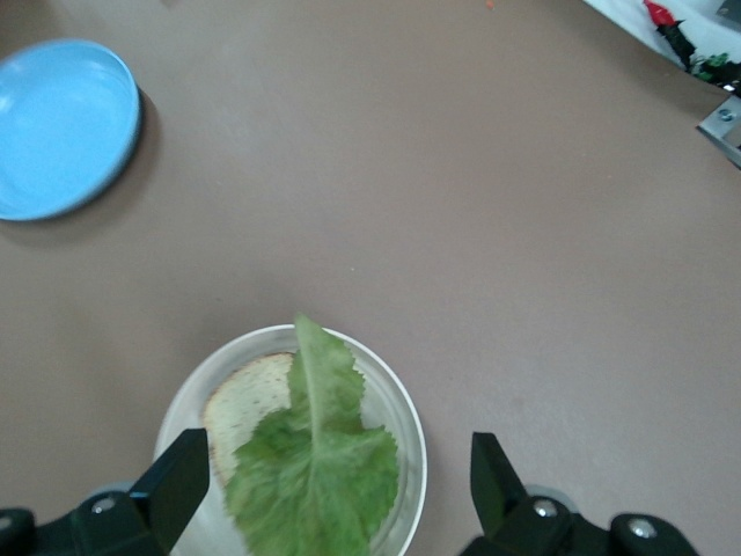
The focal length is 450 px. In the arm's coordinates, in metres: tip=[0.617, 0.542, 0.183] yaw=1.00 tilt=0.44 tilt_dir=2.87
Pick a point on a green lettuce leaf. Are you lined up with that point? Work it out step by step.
Green lettuce leaf: at (313, 487)
Going straight down, the gripper lands at: (389, 432)
Error right in the picture ≈ -0.051 m
Error up in the picture ≈ -0.035 m
Picture right, in the arm's axes = (cos(yaw), sin(yaw)) = (cos(1.00), sin(1.00)) = (0.540, 0.841)
Picture up, in the arm's axes = (-sin(yaw), cos(yaw)) = (-0.841, 0.540)
Move = error right · picture right + error up · picture up = -0.051 · (0.540, 0.841) + (-0.035) · (-0.841, 0.540) = (0.002, -0.062) m
New position = tip + move = (0.617, 0.542) + (0.002, -0.062) = (0.619, 0.480) m
Length of the move = √(0.002² + (-0.062)²) = 0.062 m
Lined up (within 0.02 m)? 0.062 ≥ 0.02, so no
